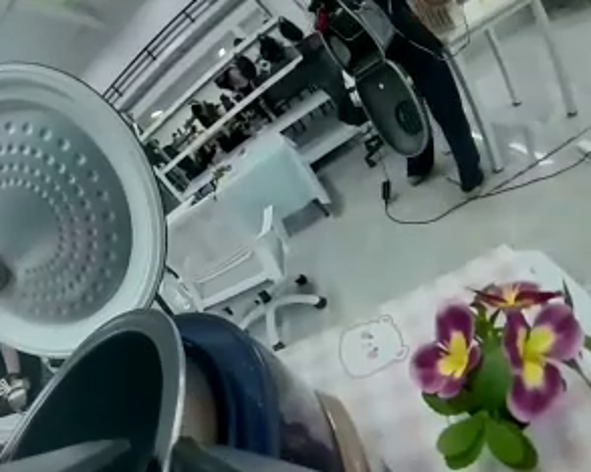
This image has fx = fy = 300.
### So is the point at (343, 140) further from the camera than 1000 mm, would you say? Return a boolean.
true

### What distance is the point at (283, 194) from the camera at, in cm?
228

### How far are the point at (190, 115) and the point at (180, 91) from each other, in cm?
29

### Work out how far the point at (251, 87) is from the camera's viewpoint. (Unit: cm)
295

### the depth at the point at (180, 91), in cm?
312

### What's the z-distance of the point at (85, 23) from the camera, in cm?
238

